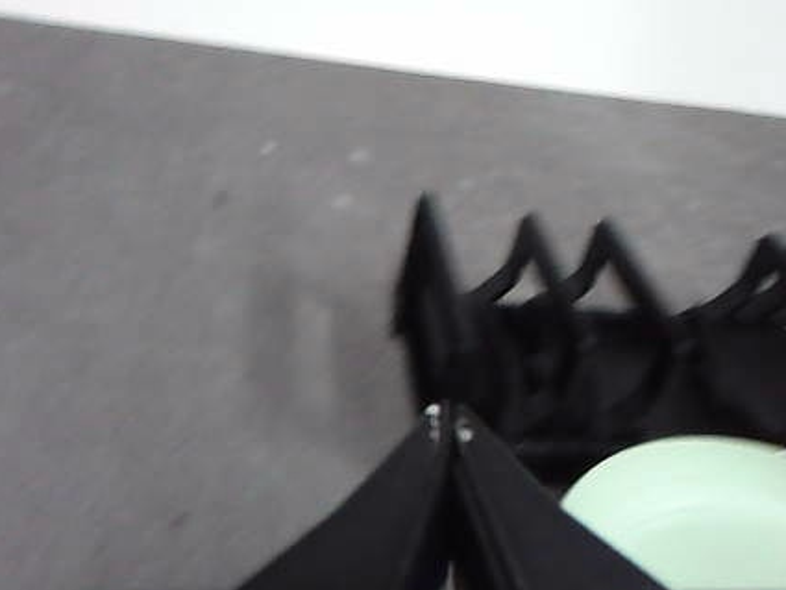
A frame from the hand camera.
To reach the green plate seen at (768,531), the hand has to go right.
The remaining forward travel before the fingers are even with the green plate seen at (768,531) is 18.8 centimeters.
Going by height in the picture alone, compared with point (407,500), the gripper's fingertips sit higher.
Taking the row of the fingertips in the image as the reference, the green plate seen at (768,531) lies below it.
